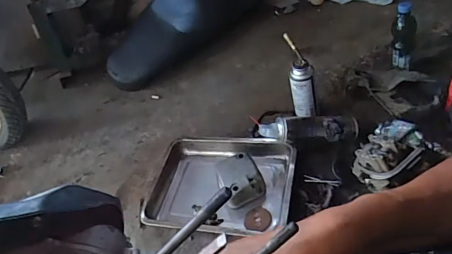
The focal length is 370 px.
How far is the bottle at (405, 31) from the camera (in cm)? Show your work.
Endpoints: (407, 0), (399, 68)
Real span: about 19.3 cm
Span in the image = sqrt((407 - 399)^2 + (68 - 0)^2) = 68 px
Distance from the camera = focal length * real span / span in the image = 370 * 19.3 / 68 = 105.0 cm
